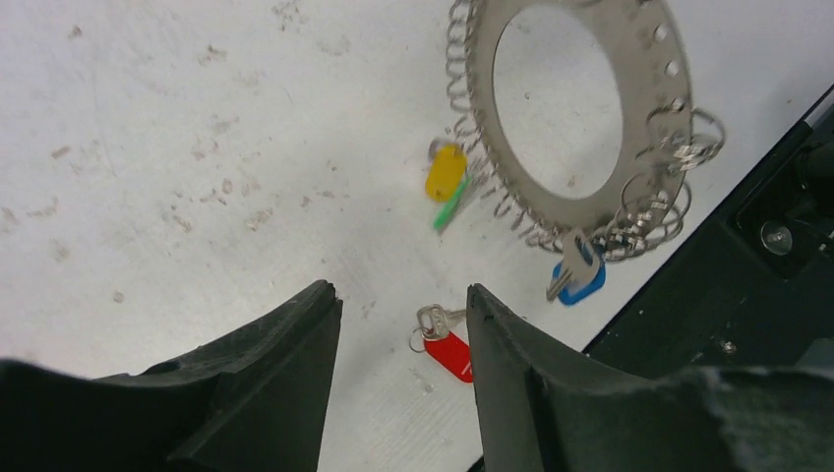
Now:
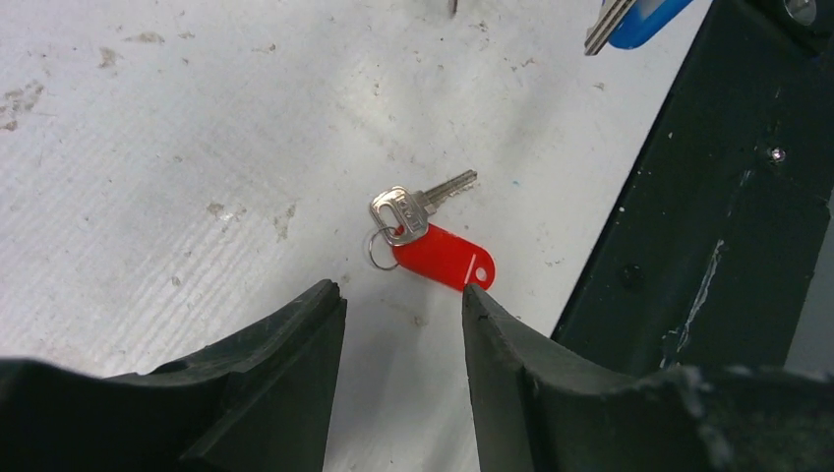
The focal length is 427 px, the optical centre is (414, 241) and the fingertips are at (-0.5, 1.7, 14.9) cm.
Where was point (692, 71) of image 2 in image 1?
[672, 271]
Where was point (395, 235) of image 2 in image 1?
[427, 333]
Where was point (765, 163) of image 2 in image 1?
[717, 350]
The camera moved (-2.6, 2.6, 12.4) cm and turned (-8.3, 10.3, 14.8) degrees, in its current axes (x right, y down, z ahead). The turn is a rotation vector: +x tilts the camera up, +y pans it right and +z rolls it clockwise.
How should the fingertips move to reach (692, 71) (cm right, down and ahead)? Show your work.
Match in image 1: (672, 271)
Lens distortion: small
Without the rotation = (672, 271) rotated by (8.3, -10.3, -14.8) degrees = (571, 157)
Parallax in x = 571 - 692 = -121 px
Pixels from centre = 571 - 414 = 157 px
Depth = (focal length * move right - pixels from centre * move ahead) / parallax = (427 * (-2.6) - 157 * 12.4) / (-121) = (-1110.2 - 1946.8) / (-121) = -3057 / (-121) = 25.3 cm
Right of the camera ≈ 16.7 cm
Down from the camera ≈ -10.2 cm
From the fingertips = (right, down, depth) - fingertips = (16.7, -10.2, 25.3) - (-0.5, 1.7, 14.9) = (17.2, -11.9, 10.4) cm
Between the fingers? no
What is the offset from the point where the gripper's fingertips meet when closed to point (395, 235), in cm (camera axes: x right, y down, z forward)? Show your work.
Match in image 1: (427, 333)
Lens distortion: small
Without the rotation = (427, 333) rotated by (8.3, -10.3, -14.8) degrees = (366, 274)
Parallax in y = 274 - 235 = 39 px
Pixels from centre = 274 - 241 = 33 px
Depth = (focal length * move down - pixels from centre * move ahead) / parallax = (427 * 2.6 - 33 * 12.4) / 39 = (1110.2 - 409.2) / 39 = 701 / 39 = 18.0 cm
Right of the camera = (x - centre x) * depth / focal length = (395 - 414) * 18.0 / 427 = -0.8 cm
Down from the camera = (y - centre y) * depth / focal length = (235 - 241) * 18.0 / 427 = -0.3 cm
From the fingertips = (right, down, depth) - fingertips = (-0.8, -0.3, 18.0) - (-0.5, 1.7, 14.9) = (-0.3, -2.0, 3.1) cm
Between the fingers? no
